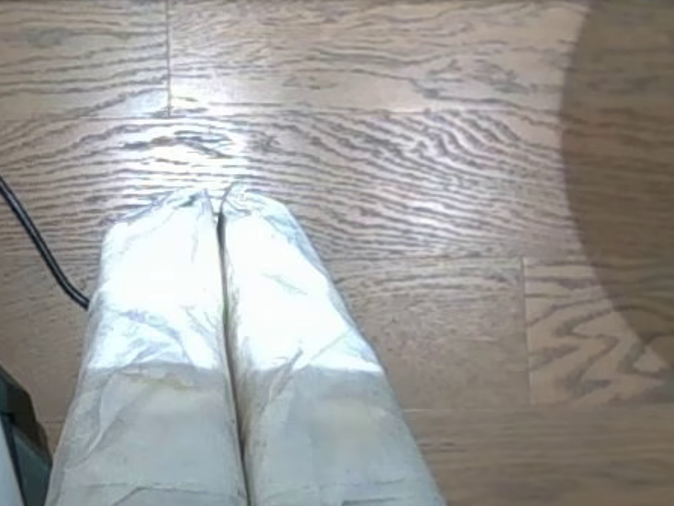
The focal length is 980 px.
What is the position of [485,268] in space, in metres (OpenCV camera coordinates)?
(0.121, 0.014, 0.885)

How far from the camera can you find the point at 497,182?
895 millimetres

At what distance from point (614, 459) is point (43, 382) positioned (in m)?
0.49

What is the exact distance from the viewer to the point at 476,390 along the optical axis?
0.87m

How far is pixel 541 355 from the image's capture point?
2.903ft

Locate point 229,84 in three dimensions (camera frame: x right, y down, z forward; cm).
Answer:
(-9.7, -14.8, 86.4)

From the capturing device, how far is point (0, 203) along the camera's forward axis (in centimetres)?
81.9

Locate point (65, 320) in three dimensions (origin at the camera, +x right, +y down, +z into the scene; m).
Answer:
(-0.232, 0.058, 0.813)

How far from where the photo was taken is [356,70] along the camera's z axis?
2.901 feet

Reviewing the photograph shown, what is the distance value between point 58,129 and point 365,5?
0.957 feet

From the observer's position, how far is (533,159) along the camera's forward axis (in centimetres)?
90.2

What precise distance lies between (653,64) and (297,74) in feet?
1.01

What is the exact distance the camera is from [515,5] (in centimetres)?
91.3

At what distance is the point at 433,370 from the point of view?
0.87 metres

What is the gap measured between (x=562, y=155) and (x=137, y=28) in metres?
0.39

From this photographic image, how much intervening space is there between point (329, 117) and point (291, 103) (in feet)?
0.12

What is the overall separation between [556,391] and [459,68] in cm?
29.0

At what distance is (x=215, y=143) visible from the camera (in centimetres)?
85.7
